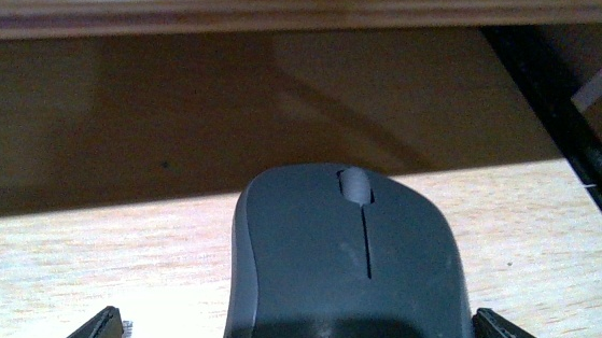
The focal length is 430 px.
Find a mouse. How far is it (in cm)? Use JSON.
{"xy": [344, 332], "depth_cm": 8.8}
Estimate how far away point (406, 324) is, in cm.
9.0
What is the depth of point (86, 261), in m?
0.116
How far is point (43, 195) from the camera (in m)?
0.125
